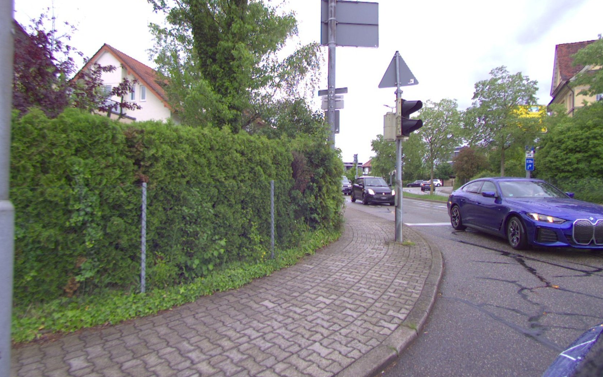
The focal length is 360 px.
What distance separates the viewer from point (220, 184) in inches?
201

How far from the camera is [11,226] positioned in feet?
10.4

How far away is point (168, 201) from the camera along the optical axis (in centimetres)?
433

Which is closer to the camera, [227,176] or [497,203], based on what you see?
[227,176]

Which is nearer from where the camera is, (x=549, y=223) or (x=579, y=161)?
(x=549, y=223)

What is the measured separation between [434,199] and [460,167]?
28486 millimetres

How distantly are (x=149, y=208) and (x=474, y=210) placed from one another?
27.0 ft

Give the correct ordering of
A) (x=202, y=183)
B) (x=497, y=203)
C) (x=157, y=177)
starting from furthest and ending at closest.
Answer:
1. (x=497, y=203)
2. (x=202, y=183)
3. (x=157, y=177)

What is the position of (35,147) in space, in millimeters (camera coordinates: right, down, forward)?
(-2580, -384, 3352)

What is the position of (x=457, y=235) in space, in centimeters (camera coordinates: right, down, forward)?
(383, 111, 914)

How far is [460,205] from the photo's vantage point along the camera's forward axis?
10.5 meters

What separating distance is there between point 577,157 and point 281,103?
78.7ft

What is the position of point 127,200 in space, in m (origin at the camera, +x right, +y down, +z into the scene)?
(-1.95, 0.12, 3.95)

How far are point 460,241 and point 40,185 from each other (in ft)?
26.2

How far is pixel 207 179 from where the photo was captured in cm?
488

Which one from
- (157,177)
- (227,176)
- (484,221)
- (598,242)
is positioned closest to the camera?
(157,177)

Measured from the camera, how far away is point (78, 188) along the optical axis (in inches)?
136

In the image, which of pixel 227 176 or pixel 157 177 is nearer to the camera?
pixel 157 177

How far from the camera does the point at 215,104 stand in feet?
22.1

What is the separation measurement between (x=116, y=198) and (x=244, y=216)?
1.85 metres

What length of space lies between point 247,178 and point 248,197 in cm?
29

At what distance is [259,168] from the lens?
226 inches

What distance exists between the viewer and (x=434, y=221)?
1185 centimetres
